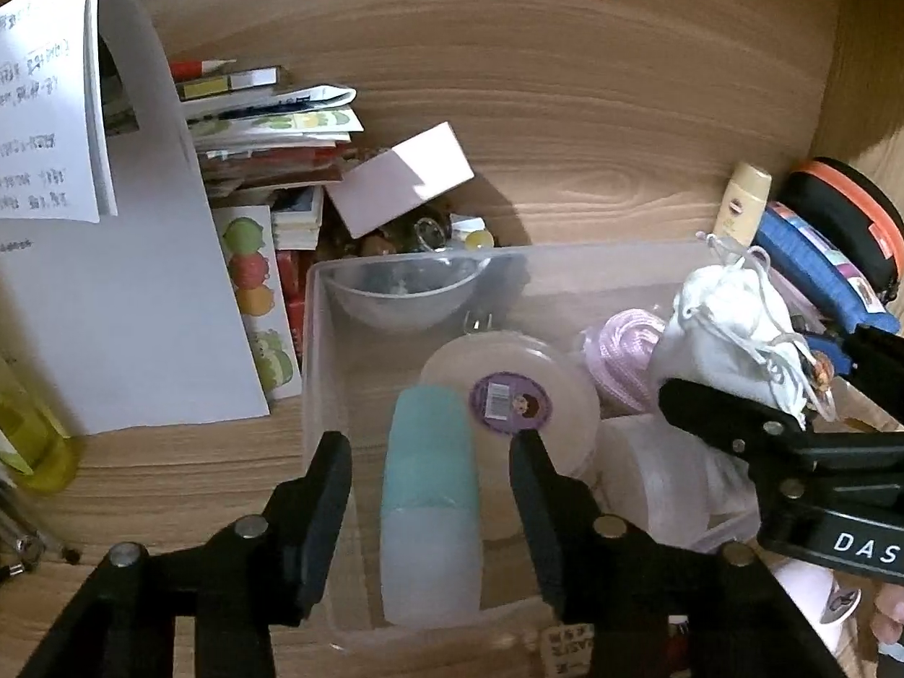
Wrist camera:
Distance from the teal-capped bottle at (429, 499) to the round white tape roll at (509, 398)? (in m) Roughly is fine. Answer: approximately 0.06 meters
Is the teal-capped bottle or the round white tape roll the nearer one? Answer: the teal-capped bottle
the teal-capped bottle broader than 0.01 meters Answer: yes
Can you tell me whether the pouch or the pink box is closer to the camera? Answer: the pouch
